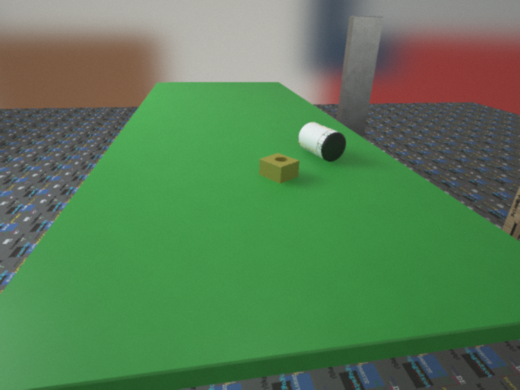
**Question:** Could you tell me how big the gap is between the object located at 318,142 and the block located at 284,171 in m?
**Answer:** 0.099 m.

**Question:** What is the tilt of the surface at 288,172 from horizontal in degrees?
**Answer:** 90°.

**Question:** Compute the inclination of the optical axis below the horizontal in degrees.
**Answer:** 27°.

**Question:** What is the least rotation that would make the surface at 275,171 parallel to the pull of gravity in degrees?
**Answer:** 0°.

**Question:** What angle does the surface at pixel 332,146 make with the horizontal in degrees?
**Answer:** 90°.

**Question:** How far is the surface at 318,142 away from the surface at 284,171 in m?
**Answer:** 0.156 m.

